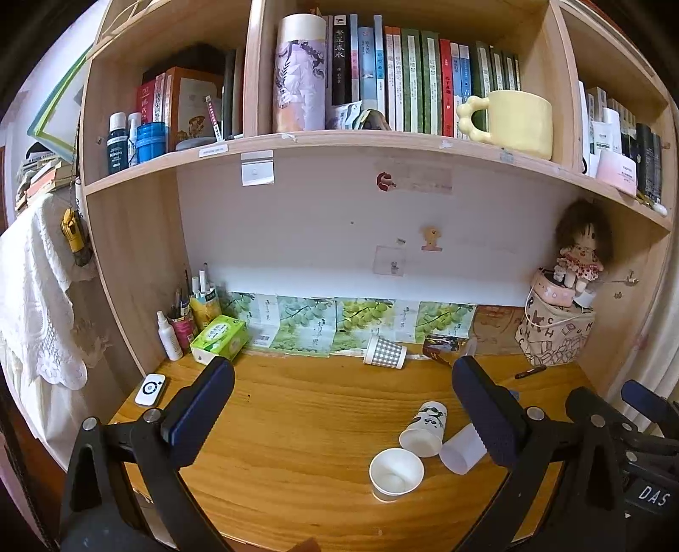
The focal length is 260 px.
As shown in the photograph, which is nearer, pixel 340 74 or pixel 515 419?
pixel 515 419

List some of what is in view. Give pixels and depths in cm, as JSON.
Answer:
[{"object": "table", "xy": [297, 425], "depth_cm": 43.4}]

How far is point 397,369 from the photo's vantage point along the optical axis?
57.1 centimetres

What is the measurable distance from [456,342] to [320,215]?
425mm

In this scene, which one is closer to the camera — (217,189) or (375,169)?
(375,169)

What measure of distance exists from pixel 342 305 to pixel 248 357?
274 mm

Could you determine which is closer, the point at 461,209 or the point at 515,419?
the point at 515,419

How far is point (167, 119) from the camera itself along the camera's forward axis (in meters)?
0.36

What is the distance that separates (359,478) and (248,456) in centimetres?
19.3

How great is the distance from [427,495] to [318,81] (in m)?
0.60

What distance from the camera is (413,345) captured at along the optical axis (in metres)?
0.65

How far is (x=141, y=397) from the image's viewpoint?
16.33 inches

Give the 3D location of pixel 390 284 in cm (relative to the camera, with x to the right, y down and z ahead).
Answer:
(12.5, 0.1, 63.5)

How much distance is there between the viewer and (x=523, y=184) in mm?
477

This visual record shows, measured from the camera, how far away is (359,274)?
63.5 centimetres

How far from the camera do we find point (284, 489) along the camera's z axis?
309 mm

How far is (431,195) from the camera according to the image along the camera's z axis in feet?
1.74

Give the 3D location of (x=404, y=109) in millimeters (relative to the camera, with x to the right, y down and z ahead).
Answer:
(101, -270, 331)
